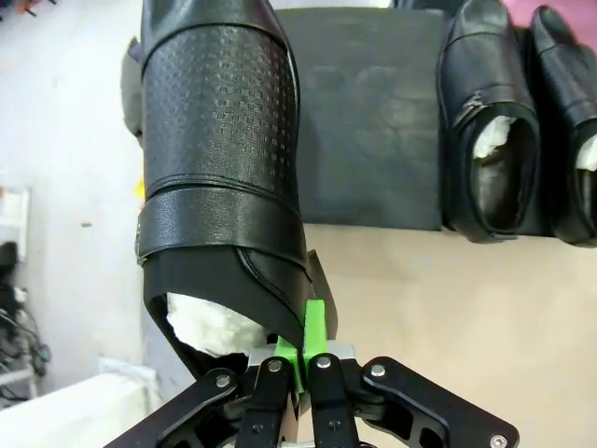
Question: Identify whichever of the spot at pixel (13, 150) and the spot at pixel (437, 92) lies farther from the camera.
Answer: The spot at pixel (13, 150)

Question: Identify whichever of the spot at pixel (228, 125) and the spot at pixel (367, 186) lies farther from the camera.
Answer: The spot at pixel (367, 186)

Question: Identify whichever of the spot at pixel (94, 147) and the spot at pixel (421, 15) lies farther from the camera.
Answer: The spot at pixel (94, 147)

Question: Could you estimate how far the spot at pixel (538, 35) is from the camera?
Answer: 25.9 centimetres

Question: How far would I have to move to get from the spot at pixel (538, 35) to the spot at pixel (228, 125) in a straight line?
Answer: 36.3 centimetres

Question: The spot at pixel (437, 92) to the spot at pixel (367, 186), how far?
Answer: 13.0 centimetres

